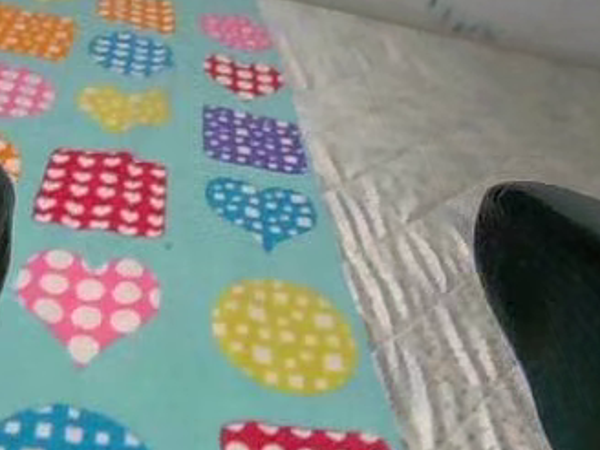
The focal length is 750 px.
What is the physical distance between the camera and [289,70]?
113.4 centimetres

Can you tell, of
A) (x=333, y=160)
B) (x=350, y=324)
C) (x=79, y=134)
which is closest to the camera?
(x=350, y=324)

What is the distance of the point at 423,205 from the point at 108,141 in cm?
38.0

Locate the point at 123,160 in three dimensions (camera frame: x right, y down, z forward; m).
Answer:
(-0.192, -0.070, 0.798)

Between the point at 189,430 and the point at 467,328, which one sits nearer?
the point at 189,430

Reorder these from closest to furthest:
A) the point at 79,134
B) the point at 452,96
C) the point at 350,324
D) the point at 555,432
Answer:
the point at 555,432 → the point at 350,324 → the point at 79,134 → the point at 452,96

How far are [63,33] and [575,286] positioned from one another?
1.002m

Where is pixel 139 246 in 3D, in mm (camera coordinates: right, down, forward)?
(-150, 20, 695)

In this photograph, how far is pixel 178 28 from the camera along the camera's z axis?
112.0 cm

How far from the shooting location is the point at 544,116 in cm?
130.4

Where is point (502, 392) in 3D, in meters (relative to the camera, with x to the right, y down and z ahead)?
(0.174, 0.145, 0.700)

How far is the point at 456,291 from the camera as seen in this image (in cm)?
80.0

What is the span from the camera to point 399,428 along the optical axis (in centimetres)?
62.5

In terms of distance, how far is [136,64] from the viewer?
984mm

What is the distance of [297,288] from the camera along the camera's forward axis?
2.359 ft

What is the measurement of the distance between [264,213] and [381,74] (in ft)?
1.710

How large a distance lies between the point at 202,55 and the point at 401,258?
1.484ft

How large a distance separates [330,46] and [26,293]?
0.807 m

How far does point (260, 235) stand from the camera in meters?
0.769

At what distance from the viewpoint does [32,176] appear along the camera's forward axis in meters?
0.724

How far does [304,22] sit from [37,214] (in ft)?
2.539

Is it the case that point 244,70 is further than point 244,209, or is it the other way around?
point 244,70

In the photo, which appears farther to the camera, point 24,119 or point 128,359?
point 24,119
